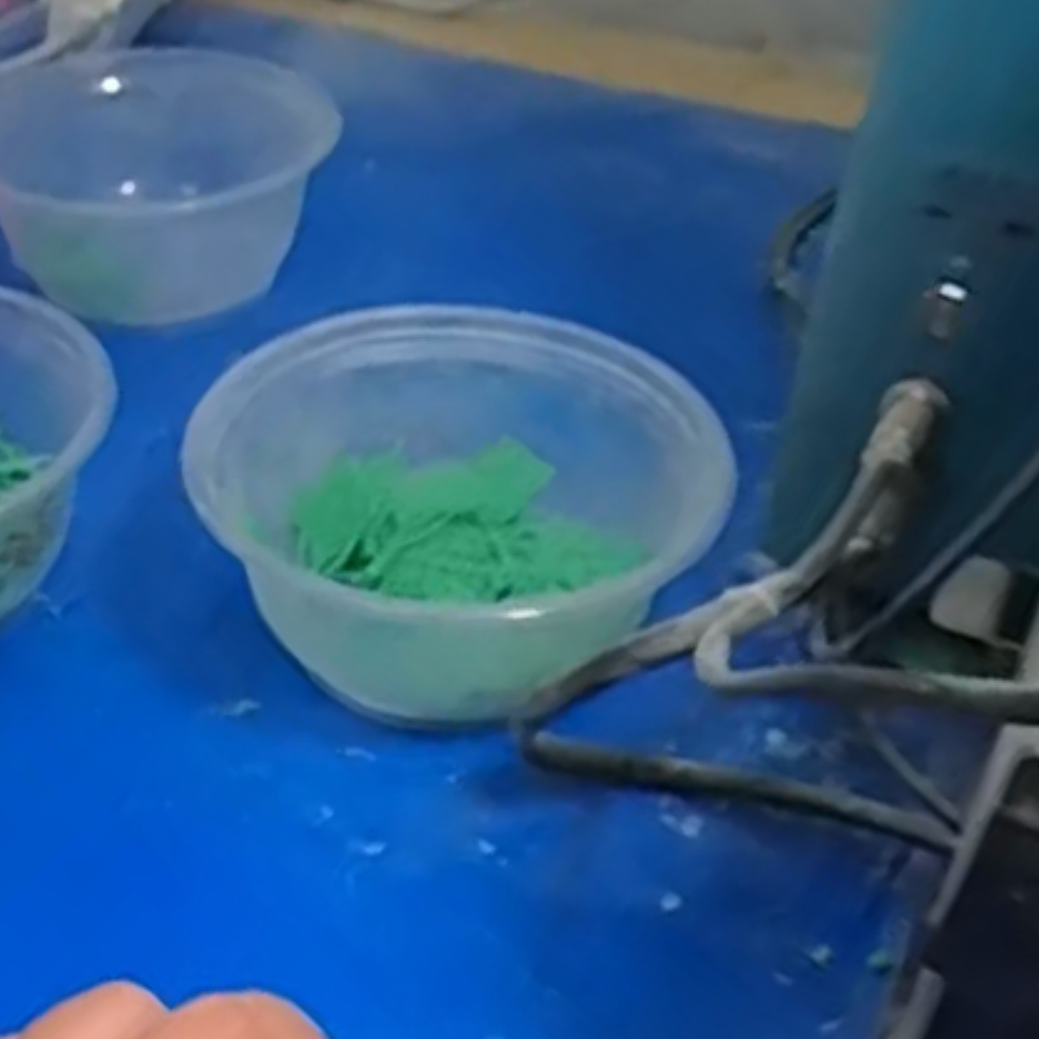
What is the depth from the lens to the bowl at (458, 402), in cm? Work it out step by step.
Edges: (184, 487), (736, 487)
True span parallel to the image plane: about 14.9 cm
Span in pixels = 736 - 184 = 552 px
Focal length: about 1510 px
Depth = focal length * true span / span in pixels = 1510 * 14.9 / 552 = 40.8 cm
